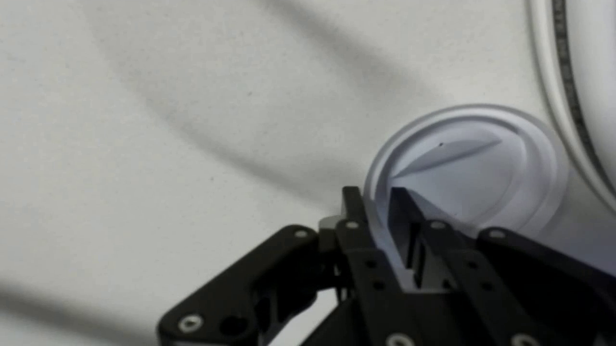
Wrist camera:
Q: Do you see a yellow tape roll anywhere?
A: No.
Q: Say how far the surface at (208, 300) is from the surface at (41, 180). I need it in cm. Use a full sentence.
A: The vector from the surface at (208, 300) to the surface at (41, 180) has a length of 14.0 centimetres.
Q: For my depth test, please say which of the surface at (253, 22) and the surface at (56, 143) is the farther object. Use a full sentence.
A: For the surface at (253, 22) versus the surface at (56, 143), the deeper object is the surface at (56, 143).
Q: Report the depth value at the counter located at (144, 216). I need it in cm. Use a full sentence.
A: The distance between the lens and the counter located at (144, 216) is 18.6 centimetres.
